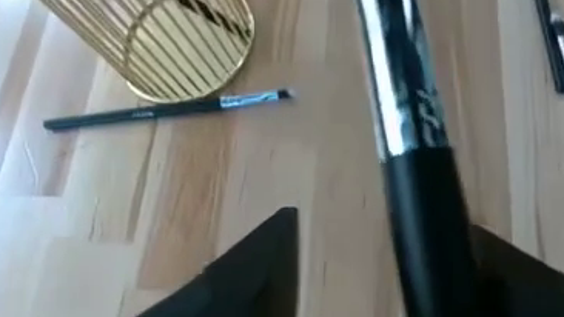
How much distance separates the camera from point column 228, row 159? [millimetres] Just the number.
255

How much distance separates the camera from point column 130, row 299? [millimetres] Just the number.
243

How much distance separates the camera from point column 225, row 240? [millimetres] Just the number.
240

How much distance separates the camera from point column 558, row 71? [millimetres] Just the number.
220

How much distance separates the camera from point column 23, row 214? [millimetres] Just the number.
277

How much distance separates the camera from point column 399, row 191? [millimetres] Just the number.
74

